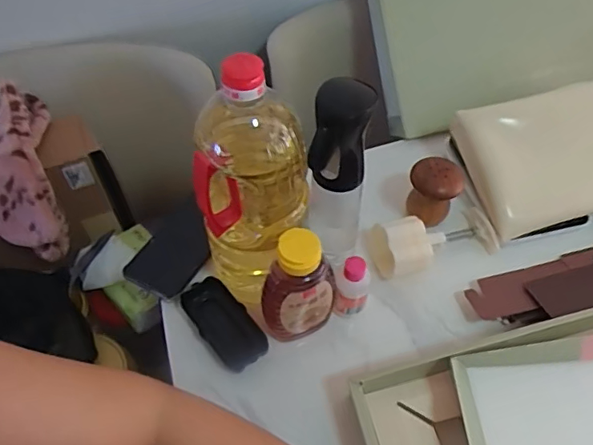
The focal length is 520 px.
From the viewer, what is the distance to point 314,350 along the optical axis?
574mm

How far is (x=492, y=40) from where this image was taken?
849 mm

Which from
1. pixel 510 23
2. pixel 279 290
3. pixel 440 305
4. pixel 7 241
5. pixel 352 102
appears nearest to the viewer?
pixel 352 102

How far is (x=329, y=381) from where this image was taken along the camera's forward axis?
55.3cm

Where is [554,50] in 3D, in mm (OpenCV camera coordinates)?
(418, -279, 852)

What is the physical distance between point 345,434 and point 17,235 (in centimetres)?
47.1

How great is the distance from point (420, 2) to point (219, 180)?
18.81 inches

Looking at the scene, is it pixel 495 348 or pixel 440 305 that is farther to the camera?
pixel 440 305

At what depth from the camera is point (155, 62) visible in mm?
782

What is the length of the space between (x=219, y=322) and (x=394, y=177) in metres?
0.308

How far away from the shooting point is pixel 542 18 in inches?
32.24

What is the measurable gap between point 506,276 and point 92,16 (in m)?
0.804

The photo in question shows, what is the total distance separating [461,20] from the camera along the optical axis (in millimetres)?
829

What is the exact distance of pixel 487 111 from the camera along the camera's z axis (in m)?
0.640

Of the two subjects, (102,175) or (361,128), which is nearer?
(361,128)

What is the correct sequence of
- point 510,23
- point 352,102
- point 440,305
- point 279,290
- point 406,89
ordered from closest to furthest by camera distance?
point 352,102 → point 279,290 → point 440,305 → point 510,23 → point 406,89

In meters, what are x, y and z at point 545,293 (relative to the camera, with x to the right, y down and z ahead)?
(0.275, 0.078, 0.580)

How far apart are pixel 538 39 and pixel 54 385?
0.841 metres

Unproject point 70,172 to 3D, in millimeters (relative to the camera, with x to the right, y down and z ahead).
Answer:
(-299, -66, 696)

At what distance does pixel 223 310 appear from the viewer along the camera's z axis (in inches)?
23.95

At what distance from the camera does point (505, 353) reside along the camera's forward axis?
494mm

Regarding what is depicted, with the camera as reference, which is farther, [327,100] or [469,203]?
[469,203]

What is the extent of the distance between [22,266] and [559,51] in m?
0.870
